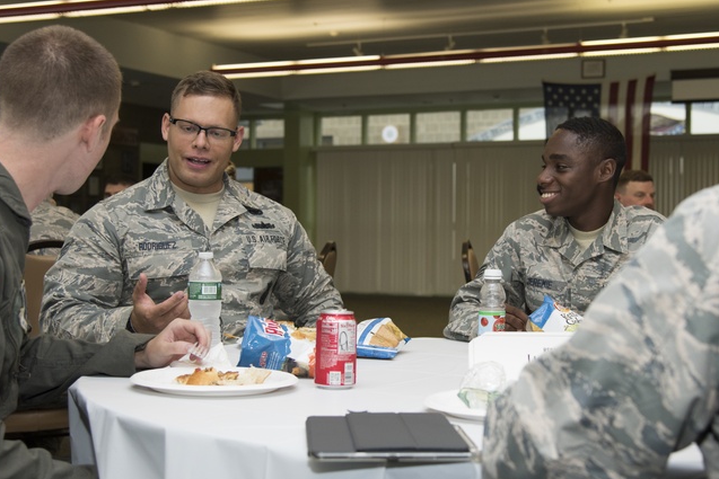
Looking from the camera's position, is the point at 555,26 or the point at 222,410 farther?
the point at 555,26

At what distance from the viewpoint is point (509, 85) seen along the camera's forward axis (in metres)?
14.0

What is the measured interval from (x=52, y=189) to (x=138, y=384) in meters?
0.43

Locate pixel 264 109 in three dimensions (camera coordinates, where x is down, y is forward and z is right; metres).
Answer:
(-2.43, 17.16, -1.76)

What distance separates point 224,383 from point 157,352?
0.32m

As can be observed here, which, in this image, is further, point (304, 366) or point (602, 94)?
point (602, 94)

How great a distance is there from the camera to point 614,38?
1281cm

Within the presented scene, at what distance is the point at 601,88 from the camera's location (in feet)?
42.5

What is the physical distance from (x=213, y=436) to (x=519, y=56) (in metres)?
10.4

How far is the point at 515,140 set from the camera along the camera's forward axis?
15.9 metres

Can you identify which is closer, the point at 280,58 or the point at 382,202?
the point at 280,58

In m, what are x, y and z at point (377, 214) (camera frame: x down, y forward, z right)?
(-0.47, 17.27, 0.35)

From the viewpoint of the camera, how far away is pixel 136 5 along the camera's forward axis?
354 inches

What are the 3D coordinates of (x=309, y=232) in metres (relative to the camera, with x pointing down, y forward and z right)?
(-0.13, 17.50, -0.94)

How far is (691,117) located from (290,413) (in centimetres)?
1423

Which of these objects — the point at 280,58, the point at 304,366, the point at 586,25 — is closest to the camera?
the point at 304,366

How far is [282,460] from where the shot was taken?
1.38 meters

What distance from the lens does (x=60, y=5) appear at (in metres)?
9.35

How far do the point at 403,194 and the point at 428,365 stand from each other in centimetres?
1482

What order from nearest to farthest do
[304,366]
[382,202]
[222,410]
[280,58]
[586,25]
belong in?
[222,410] < [304,366] < [586,25] < [280,58] < [382,202]

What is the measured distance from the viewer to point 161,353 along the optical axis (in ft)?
6.86

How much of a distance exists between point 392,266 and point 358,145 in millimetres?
2358

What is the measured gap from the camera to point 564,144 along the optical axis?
327 cm
